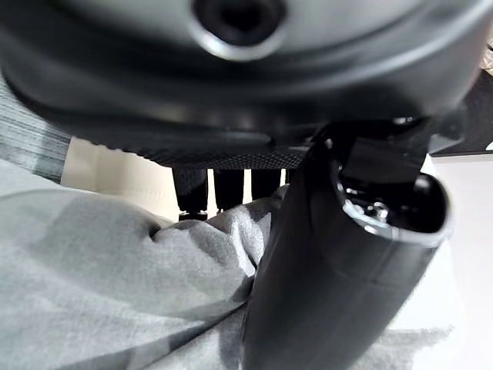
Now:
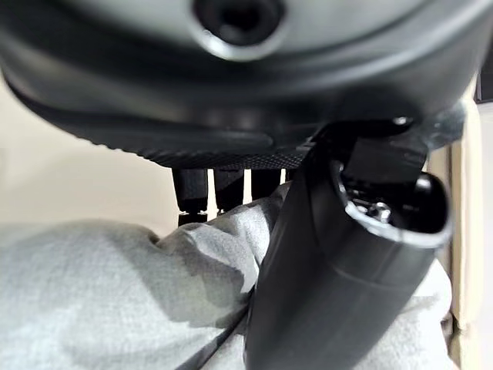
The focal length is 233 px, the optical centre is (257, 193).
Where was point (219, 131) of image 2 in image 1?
on the gripper
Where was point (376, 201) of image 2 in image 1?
on the gripper
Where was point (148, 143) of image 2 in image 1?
on the gripper
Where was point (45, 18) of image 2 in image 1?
on the gripper
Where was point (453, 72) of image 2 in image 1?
on the gripper
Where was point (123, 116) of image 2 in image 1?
on the gripper
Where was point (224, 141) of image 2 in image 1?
on the gripper
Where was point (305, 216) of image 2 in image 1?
on the gripper
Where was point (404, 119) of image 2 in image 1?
on the gripper
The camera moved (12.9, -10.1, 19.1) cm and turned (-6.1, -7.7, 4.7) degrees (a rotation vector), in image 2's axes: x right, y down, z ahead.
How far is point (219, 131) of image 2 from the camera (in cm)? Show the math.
Same point in image 1: it moves with the camera, so can't triangulate
Depth by eye ≈ 6.8 cm
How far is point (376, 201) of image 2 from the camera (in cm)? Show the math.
Same point in image 1: it moves with the camera, so can't triangulate
Depth by eye ≈ 7.2 cm
